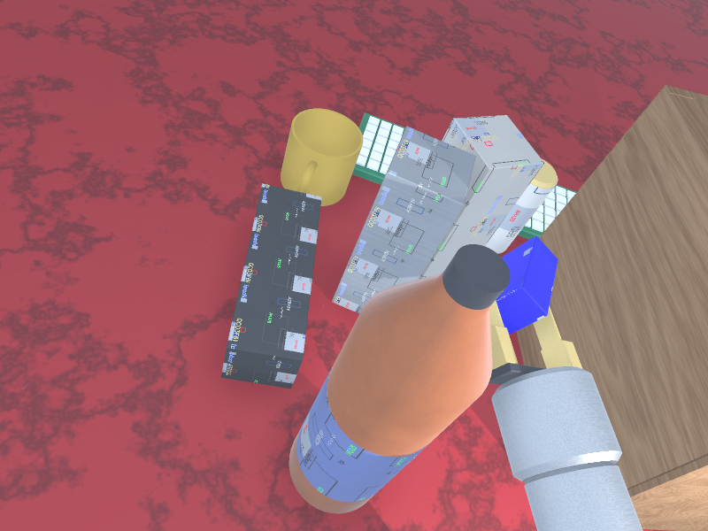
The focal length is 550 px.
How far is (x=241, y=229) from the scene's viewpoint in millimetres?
647

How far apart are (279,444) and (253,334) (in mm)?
106

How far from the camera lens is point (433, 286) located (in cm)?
29.3

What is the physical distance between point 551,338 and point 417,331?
195 millimetres

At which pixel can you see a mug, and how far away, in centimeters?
[321,168], 65.2 centimeters

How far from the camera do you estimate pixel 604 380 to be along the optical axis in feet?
1.652

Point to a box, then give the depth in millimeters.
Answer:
(274, 290), 533 millimeters

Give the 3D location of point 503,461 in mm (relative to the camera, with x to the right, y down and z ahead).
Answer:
(152, 200, 558)

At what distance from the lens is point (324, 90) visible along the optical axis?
0.856 metres

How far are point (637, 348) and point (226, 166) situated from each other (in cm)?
50.9

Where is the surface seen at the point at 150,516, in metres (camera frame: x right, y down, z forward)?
(-0.165, 0.204, 0.445)

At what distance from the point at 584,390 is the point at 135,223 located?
48.7 centimetres

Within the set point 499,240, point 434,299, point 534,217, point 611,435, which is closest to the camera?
point 434,299

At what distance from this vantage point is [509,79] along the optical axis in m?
1.033

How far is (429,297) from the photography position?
291mm

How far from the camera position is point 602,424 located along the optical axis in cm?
35.7

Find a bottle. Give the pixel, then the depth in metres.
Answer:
[399,380], 0.302 metres

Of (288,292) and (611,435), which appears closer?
(611,435)

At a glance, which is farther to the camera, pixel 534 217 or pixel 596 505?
pixel 534 217

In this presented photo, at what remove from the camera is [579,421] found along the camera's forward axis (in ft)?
1.154
